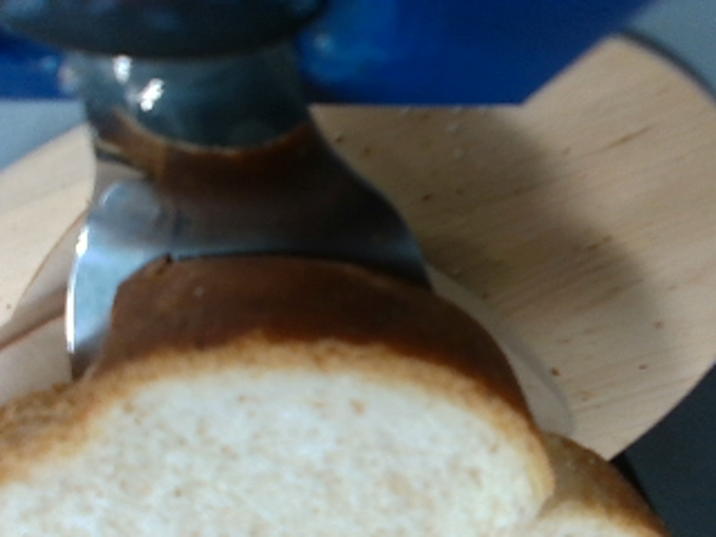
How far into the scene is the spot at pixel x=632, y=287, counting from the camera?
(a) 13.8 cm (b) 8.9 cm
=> a
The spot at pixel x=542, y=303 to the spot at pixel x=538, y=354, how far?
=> 1.3 cm
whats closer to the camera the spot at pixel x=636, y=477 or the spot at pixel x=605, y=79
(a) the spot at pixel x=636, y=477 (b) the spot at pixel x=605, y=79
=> b
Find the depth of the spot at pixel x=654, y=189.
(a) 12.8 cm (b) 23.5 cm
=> a
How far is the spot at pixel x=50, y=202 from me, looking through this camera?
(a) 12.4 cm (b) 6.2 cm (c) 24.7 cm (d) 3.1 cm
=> a
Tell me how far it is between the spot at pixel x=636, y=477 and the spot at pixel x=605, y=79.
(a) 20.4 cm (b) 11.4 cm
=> b
